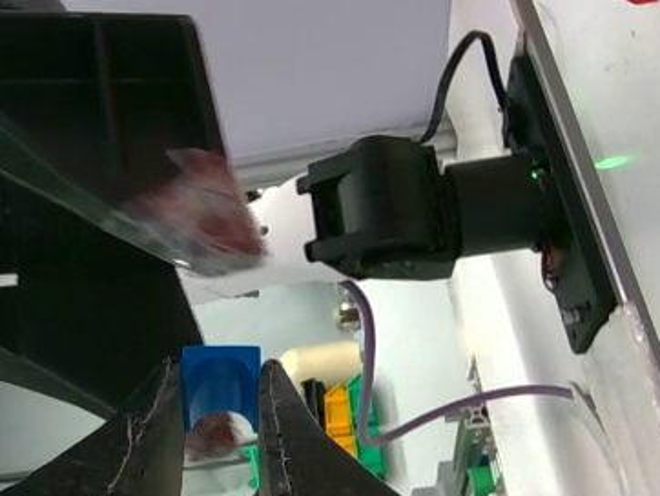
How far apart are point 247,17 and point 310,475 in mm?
669

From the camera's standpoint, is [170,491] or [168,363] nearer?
[170,491]

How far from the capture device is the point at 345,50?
753 millimetres

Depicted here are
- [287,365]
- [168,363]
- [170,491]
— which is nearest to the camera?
[170,491]

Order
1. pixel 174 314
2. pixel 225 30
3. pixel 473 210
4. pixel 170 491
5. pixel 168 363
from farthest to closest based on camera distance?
pixel 225 30
pixel 473 210
pixel 174 314
pixel 168 363
pixel 170 491

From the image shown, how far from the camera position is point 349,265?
45.4cm

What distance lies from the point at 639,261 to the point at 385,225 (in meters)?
0.14

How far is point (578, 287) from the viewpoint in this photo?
0.44 metres

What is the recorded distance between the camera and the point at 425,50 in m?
0.77

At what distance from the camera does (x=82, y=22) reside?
167mm

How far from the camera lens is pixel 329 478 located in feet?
0.27

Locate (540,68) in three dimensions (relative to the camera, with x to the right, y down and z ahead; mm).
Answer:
(132, -114, 479)

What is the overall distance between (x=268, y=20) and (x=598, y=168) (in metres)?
0.40

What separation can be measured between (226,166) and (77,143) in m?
0.03

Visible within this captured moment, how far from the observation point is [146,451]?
0.09 m

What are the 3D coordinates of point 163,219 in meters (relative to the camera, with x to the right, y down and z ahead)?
(-0.032, -0.005, 0.137)

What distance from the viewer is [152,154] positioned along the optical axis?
0.15 metres

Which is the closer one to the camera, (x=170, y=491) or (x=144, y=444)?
(x=144, y=444)

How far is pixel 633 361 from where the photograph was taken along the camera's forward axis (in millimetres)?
384

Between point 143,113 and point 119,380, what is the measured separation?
67 mm

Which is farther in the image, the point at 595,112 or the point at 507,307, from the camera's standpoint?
the point at 507,307

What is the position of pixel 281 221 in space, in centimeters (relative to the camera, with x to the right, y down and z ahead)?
(-3.2, -1.7, 46.8)

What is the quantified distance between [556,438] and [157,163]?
1.750 feet
